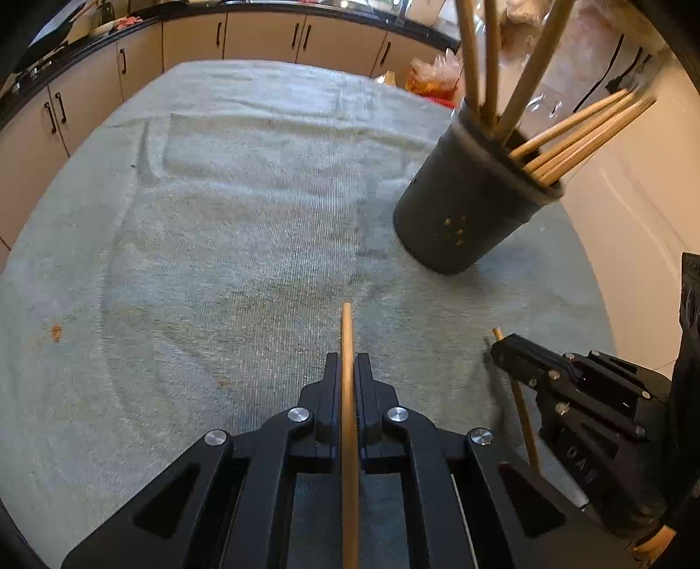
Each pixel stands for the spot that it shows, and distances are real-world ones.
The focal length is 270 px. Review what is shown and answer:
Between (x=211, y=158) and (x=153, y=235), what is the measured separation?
0.08 meters

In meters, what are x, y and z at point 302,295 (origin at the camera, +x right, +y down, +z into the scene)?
(-0.026, 0.002, 0.150)

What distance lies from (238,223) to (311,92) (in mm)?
236

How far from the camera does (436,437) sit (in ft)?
0.21

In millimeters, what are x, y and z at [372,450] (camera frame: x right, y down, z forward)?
(7, 44, 66)

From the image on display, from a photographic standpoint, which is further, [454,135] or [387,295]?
[387,295]

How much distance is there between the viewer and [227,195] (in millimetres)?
165

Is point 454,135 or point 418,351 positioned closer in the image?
point 454,135

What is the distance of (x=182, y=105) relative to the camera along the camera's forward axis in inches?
7.95

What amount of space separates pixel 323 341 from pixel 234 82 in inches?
13.40

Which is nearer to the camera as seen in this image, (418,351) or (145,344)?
(145,344)

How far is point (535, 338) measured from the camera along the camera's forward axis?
7.56 inches

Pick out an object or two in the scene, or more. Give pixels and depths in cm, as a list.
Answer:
- grey-green cloth (218, 197): 16.3 cm

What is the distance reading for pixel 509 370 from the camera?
5.48 inches

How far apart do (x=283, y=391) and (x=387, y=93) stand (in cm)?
42.5

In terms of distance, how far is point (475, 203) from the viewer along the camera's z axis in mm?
132

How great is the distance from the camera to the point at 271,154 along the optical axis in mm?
195

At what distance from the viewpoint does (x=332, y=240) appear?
6.81 inches
